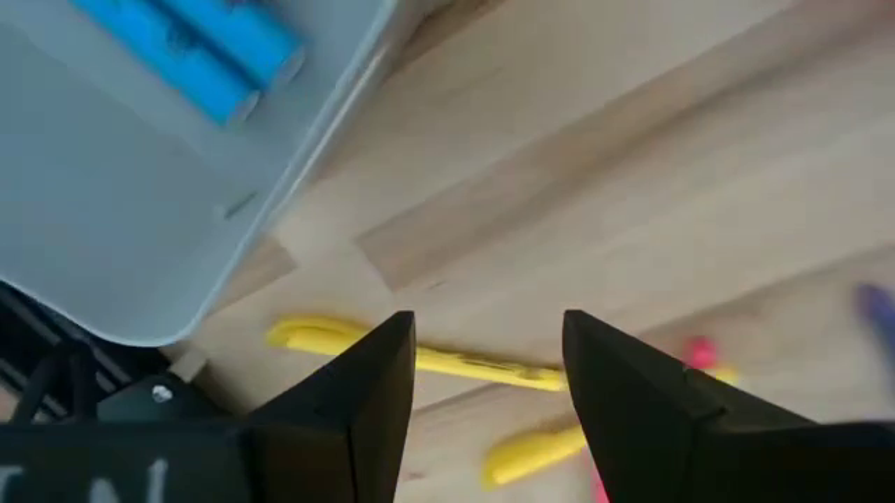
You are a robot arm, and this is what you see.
Operator: If I tell a helper to swap the blue marker located at (157, 35) with the yellow marker located at (523, 454), in which direction would they carry the blue marker located at (157, 35) across the image, left or right?
Robot: right
Operator: Which would a lidar pulse from the camera bounce back from sooner: the blue marker located at (157, 35) or the yellow marker located at (523, 454)?
Robot: the blue marker
Operator: If the camera's far clipping plane were pulled steadily inward, which of the blue marker located at (157, 35) or the yellow marker located at (523, 454) would get clipped first?
Robot: the yellow marker
Operator: On the horizontal interval spanning the centers of the blue marker located at (157, 35) and the yellow marker located at (523, 454), which end, right or left, is the yellow marker located at (523, 454) at?
Robot: right
